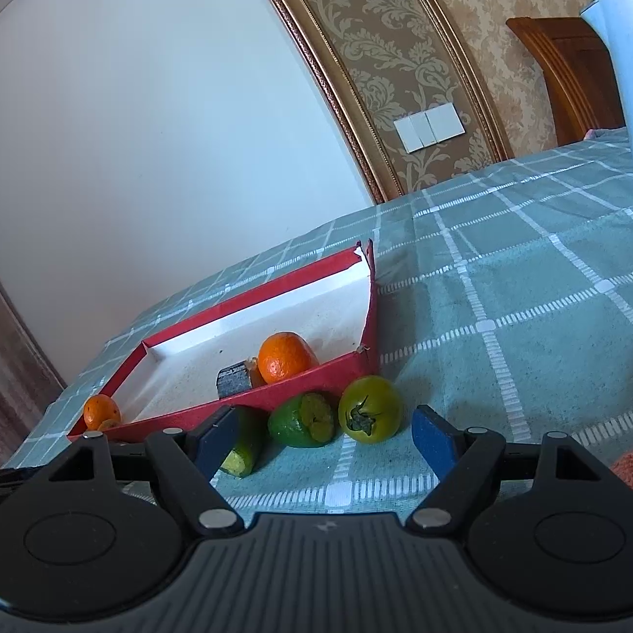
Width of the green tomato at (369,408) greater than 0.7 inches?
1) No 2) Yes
2
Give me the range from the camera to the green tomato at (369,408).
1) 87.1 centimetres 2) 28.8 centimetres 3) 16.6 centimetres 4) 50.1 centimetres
3
